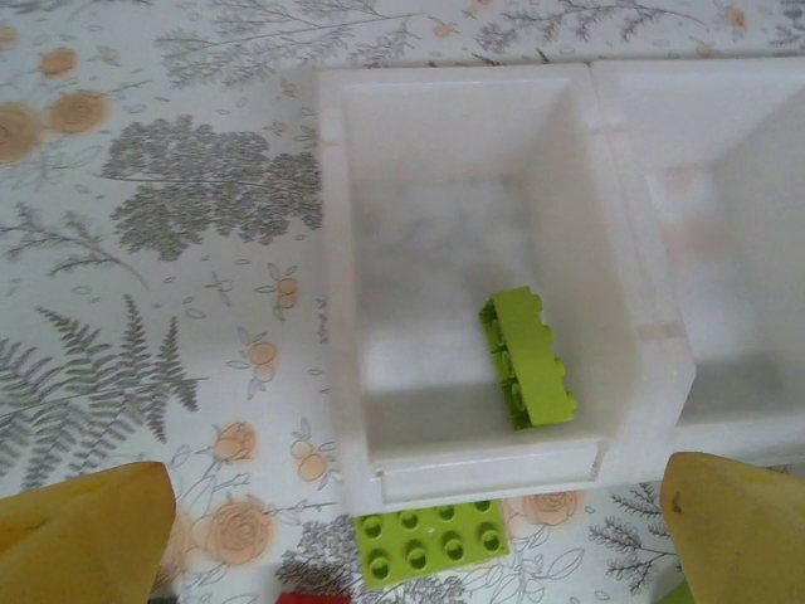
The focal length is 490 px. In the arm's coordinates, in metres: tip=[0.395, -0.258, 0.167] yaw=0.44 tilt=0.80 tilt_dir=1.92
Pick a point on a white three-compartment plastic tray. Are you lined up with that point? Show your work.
White three-compartment plastic tray: at (453, 77)
Going straight down, the gripper lands at: (389, 480)
Gap right in the image: about 0.024 m
Gap up in the image: about 0.162 m
Image right, in the arm's axes = (cos(yaw), sin(yaw)) = (cos(0.44), sin(0.44)) = (0.905, 0.426)
Image up, in the arm's axes = (-sin(yaw), cos(yaw)) = (-0.426, 0.905)
Move = gap right * image right + gap up * image up = 0.024 * (0.905, 0.426) + 0.162 * (-0.426, 0.905) = (-0.047, 0.157) m
New position = tip + move = (0.395, -0.258) + (-0.047, 0.157) = (0.348, -0.101) m
Distance to move = sqrt((-0.047)^2 + 0.157^2) = 0.164 m
Lined up (within 0.02 m)? 0.164 >= 0.02, so no
